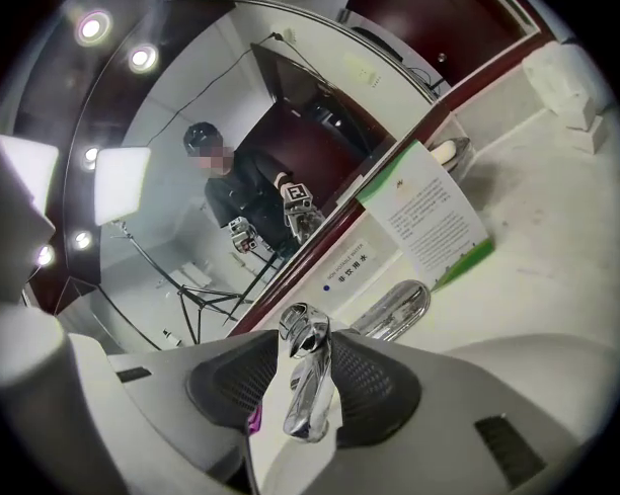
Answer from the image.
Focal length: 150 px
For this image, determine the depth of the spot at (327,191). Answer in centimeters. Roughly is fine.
approximately 148 cm
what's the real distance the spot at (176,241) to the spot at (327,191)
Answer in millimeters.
approximately 2021 mm
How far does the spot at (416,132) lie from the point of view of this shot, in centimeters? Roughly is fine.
approximately 20 cm
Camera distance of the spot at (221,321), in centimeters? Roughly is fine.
approximately 135 cm
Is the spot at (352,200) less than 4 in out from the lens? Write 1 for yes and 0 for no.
0
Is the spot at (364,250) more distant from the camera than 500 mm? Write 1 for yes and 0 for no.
0
